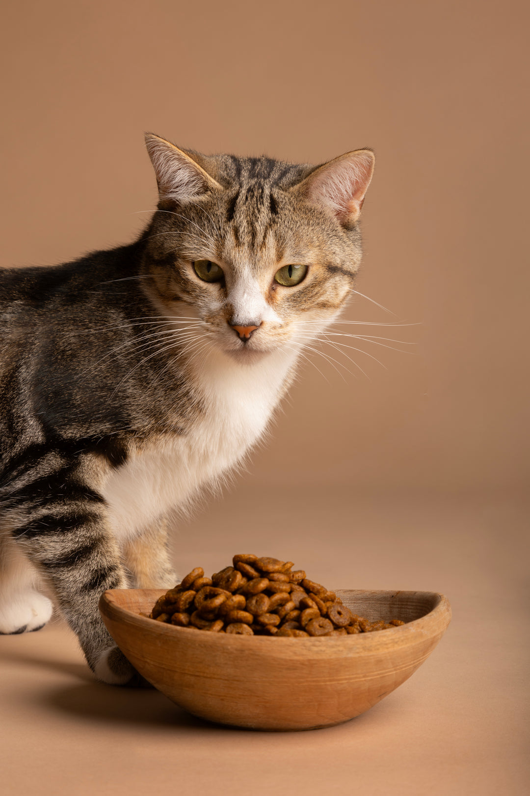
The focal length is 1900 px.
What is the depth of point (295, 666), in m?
0.854
